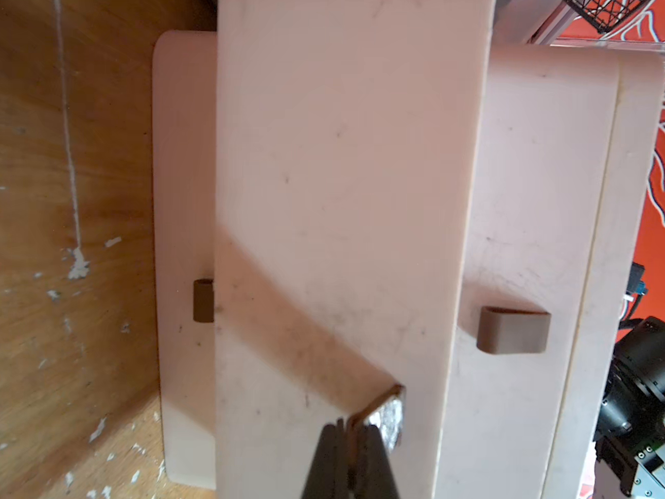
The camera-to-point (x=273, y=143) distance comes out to 10.3 centimetres.
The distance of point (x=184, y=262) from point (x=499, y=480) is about 20.1 centimetres.
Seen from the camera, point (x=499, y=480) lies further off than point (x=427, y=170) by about 8.4 centimetres.
